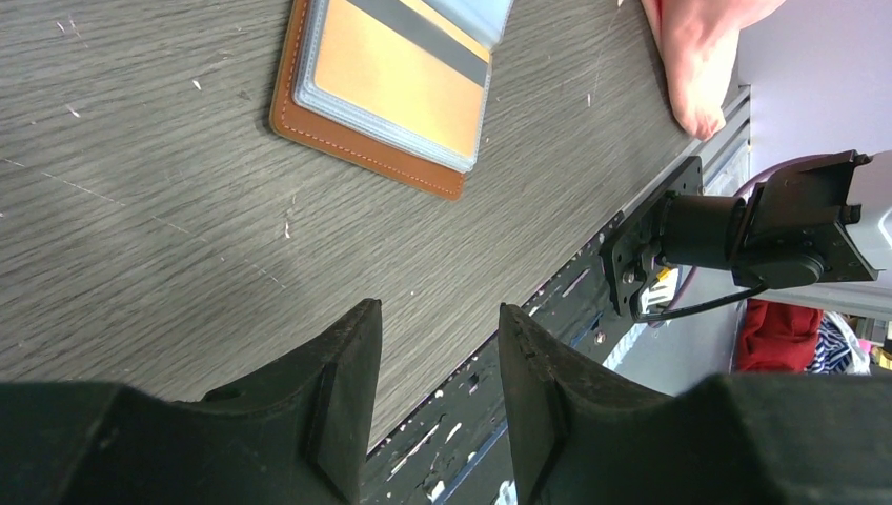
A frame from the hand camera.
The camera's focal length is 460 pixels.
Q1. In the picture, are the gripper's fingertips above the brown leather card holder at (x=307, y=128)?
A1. No.

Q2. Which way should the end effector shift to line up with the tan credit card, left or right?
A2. Left!

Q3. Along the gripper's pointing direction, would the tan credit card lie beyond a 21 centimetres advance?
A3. no

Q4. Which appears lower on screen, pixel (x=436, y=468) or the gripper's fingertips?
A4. In the photo, pixel (x=436, y=468) appears lower than the gripper's fingertips.

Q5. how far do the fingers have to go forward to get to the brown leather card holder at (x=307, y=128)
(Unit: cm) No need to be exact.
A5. 6 centimetres along the approach axis.

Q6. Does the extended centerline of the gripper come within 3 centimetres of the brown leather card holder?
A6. no

